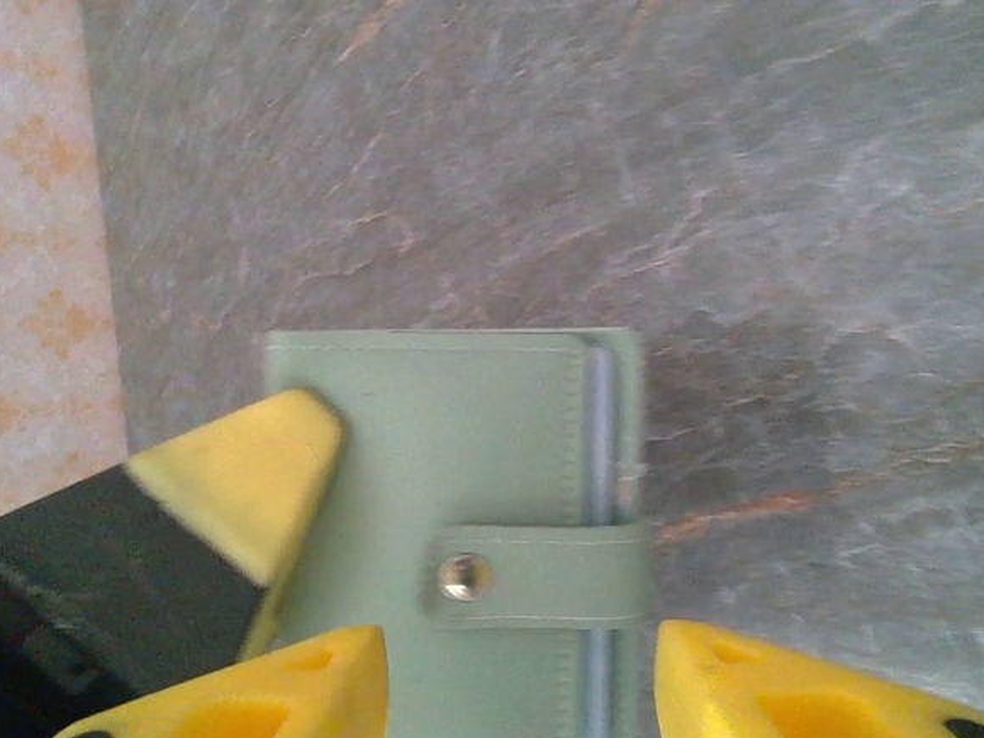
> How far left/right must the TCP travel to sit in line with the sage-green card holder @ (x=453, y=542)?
1.3 centimetres left.
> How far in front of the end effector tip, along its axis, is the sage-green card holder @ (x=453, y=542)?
4.1 centimetres.
